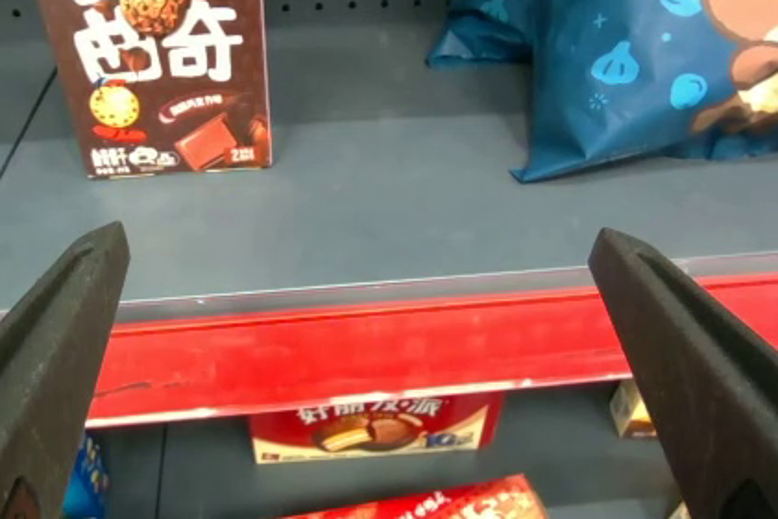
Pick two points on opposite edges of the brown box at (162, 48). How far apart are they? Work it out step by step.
True size ≈ 9.4 cm
Endpoints: (55, 55), (264, 43)
Apparent size = √((264 − 55)² + (55 − 43)²) = 209 px
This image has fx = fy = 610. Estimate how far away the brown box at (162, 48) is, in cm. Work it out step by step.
Depth = focal length × true size ÷ apparent size = 610 × 9.4 ÷ 209 = 27.4 cm
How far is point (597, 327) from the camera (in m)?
0.25
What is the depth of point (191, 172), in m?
0.31
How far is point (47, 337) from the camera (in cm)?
9.2
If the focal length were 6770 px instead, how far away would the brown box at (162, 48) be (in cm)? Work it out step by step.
Depth = focal length × true size ÷ apparent size = 6770 × 9.4 ÷ 209 = 304.5 cm
